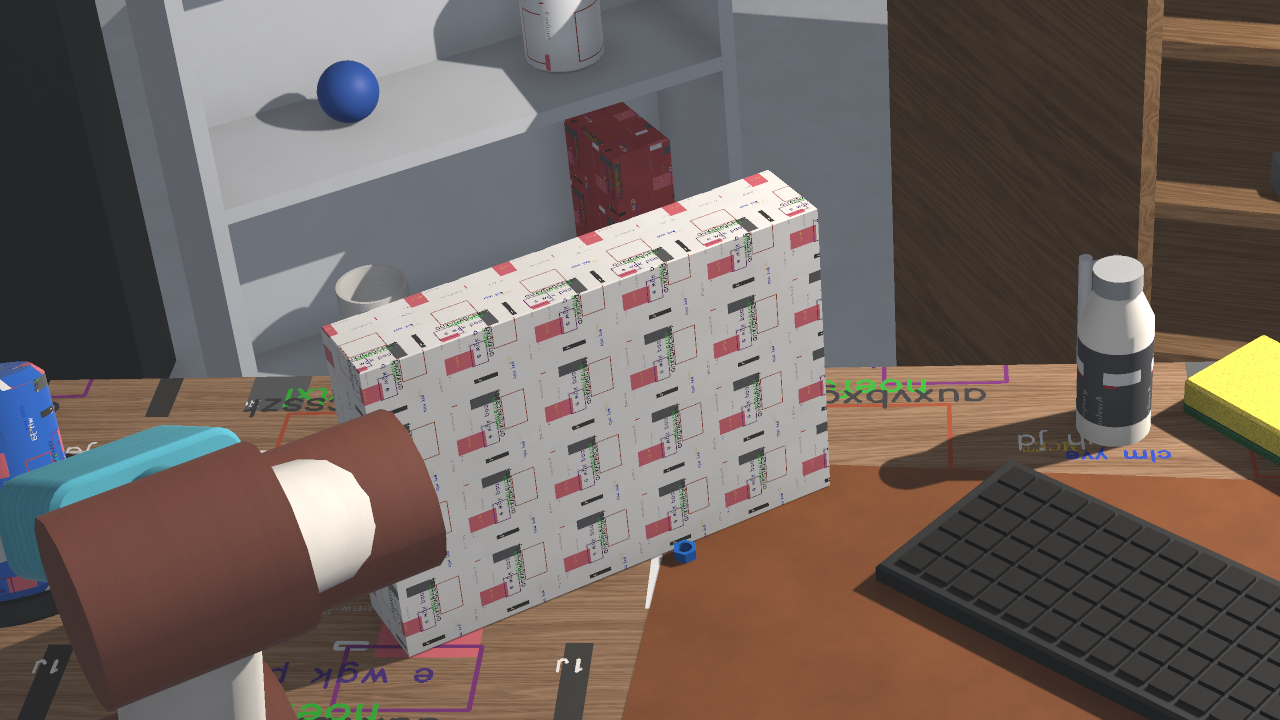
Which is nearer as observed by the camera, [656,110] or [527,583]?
[527,583]

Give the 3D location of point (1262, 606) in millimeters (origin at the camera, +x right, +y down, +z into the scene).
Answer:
(345, 137, 1374)

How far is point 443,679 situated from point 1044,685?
33.7 centimetres

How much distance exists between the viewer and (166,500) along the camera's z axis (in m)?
0.938

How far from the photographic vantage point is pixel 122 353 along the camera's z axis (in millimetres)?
2765

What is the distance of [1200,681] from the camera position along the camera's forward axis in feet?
4.360

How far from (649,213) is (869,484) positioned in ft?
0.765

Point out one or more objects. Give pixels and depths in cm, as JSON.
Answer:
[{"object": "bottle", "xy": [1115, 356], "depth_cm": 149.3}]

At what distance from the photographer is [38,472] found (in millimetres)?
1267

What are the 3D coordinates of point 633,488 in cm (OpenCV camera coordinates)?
(-0.4, 7.5, 144.3)

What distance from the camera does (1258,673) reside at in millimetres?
1330

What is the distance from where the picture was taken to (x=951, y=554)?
143.2 cm

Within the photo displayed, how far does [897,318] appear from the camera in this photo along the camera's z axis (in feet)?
8.196

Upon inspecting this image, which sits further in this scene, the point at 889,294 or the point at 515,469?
the point at 889,294

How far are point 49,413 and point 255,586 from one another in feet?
1.523

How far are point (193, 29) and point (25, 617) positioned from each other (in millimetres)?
974

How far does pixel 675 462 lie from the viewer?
144.9 cm

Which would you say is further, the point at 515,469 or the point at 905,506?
the point at 905,506
